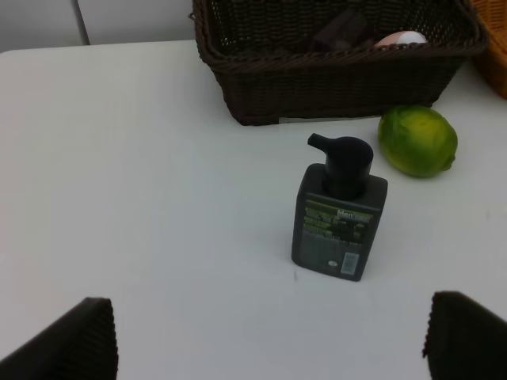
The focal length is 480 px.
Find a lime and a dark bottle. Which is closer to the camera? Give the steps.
Lime: pixel (417, 140), depth ≈ 46.1 cm
Dark bottle: pixel (341, 198), depth ≈ 34.5 cm
Comparison: 34.5 < 46.1
Answer: dark bottle
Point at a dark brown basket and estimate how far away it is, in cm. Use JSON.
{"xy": [249, 39], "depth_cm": 61.1}
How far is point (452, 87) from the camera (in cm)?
58.6
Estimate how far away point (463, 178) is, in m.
0.491
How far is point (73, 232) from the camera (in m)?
0.443
